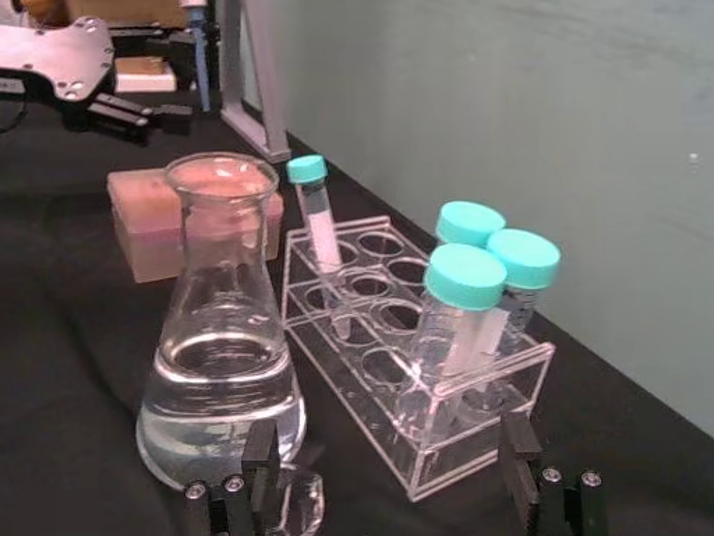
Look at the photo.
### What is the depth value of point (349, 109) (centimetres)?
Approx. 125.6 centimetres

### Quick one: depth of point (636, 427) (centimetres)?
Approx. 33.9 centimetres

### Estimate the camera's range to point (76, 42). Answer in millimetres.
Approx. 340 millimetres

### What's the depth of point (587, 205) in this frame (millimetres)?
Approx. 786 millimetres

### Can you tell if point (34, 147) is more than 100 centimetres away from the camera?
No

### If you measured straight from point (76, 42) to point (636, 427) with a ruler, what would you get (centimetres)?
Approx. 42.5 centimetres

